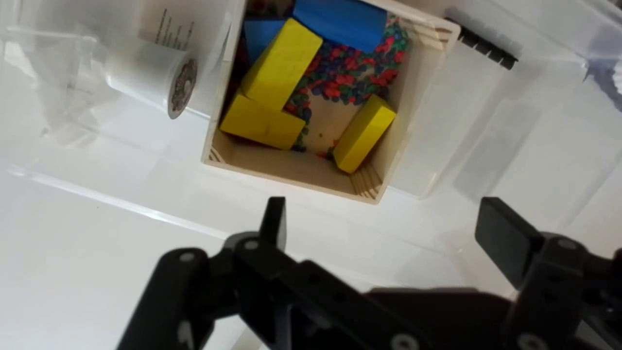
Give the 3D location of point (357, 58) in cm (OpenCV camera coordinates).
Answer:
(3.4, -9.1, 27.4)

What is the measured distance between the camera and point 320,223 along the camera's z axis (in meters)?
0.351

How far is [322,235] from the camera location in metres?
0.358

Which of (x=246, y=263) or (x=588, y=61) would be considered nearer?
(x=246, y=263)

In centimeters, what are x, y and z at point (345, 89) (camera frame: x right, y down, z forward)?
(2.6, -7.0, 28.5)

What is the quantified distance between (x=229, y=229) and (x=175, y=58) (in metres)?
0.169

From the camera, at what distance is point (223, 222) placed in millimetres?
337

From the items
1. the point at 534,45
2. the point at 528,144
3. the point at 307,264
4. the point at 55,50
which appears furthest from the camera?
the point at 528,144

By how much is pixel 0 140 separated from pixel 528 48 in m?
0.430

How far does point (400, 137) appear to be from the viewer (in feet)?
0.835

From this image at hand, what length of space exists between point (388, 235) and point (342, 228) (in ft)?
0.165

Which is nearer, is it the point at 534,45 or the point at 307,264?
the point at 307,264

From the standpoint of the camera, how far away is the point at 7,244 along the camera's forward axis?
31.9 centimetres

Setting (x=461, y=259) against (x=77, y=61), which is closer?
(x=77, y=61)

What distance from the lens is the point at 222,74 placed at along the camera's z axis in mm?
214

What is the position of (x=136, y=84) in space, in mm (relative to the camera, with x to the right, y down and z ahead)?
(-114, -59, 229)

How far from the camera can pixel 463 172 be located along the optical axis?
34.4cm

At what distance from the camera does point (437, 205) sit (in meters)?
0.357

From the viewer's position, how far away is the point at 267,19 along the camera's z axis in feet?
0.760

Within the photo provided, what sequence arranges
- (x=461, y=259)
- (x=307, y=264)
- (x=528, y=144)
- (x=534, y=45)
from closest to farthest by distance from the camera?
(x=307, y=264)
(x=534, y=45)
(x=528, y=144)
(x=461, y=259)

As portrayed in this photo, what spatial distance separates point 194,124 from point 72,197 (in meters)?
0.126

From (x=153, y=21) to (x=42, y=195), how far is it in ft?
0.586

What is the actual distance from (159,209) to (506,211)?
0.282 m
